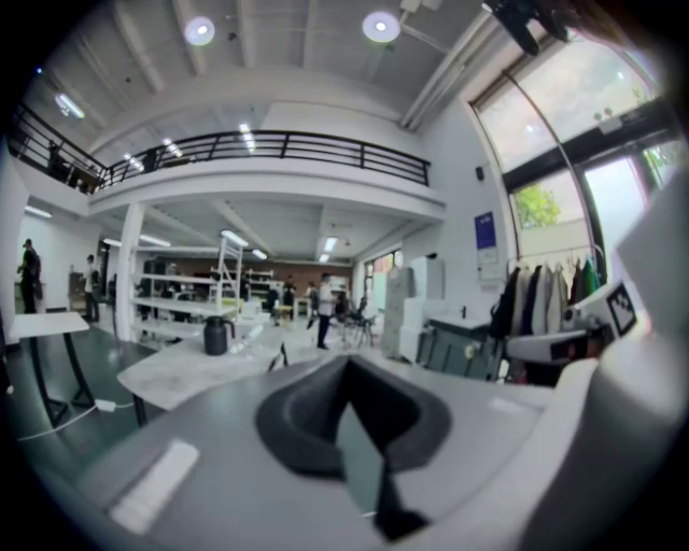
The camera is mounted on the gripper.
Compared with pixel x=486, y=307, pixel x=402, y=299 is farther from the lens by 3.9 ft.
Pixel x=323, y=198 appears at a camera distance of 6.7 ft.
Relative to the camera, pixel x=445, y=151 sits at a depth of 7.3 ft.
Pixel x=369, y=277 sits 17.8 ft from the camera.
